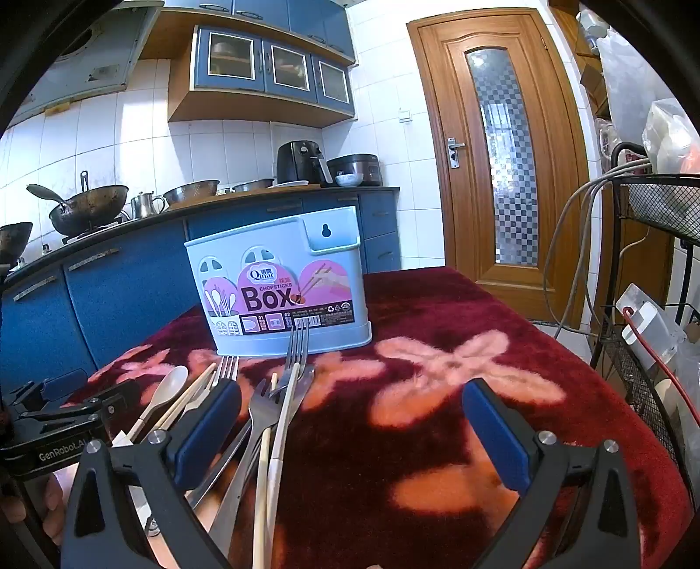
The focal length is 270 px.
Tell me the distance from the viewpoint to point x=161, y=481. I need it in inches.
1.7 in
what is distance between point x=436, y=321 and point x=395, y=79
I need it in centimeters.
168.5 cm
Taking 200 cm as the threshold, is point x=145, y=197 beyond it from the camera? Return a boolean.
false
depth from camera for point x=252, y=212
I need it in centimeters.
80.0 cm
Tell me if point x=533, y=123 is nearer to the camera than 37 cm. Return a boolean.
false
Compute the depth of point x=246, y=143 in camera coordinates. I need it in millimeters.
1210 mm
